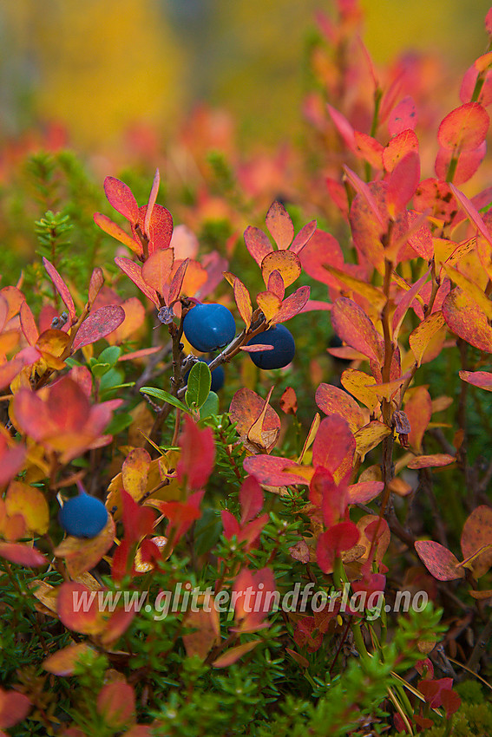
| Distance (the green leaf @ (164, 397), the orange leaf @ (357, 329)) (metres) | 0.033 |
